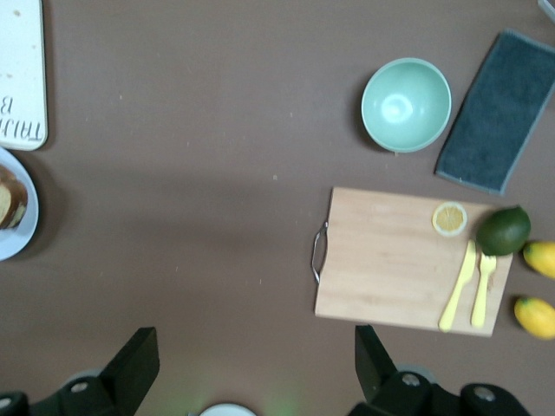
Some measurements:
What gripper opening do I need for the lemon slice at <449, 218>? 0.06 m
